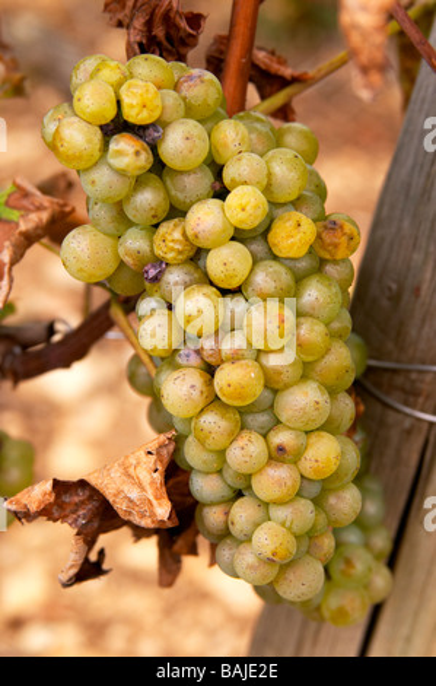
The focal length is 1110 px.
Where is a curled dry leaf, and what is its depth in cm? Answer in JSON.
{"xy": [118, 507], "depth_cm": 27.8}
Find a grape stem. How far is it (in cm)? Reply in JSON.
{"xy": [130, 334], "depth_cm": 31.8}
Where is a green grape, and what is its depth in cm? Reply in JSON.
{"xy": [89, 254], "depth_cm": 27.0}
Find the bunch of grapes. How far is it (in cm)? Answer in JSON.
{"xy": [226, 305], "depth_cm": 26.5}
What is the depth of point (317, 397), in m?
0.267
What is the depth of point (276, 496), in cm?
26.7
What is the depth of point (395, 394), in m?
0.349
